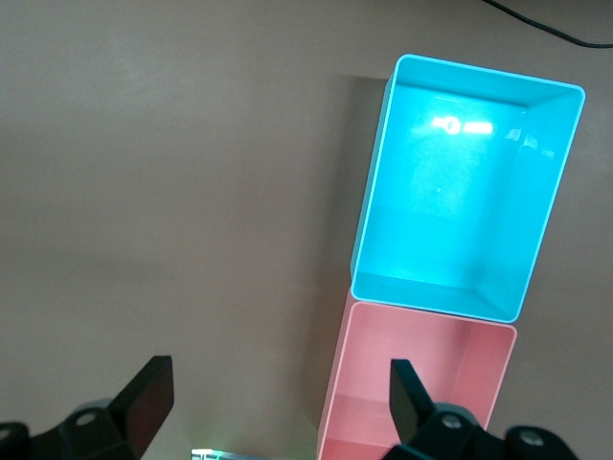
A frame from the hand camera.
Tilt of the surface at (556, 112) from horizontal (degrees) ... 88 deg
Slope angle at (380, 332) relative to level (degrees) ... 0 deg
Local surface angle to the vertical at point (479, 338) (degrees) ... 5 deg
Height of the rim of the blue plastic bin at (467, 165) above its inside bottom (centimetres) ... 9.7 cm
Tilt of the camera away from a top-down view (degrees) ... 11 deg
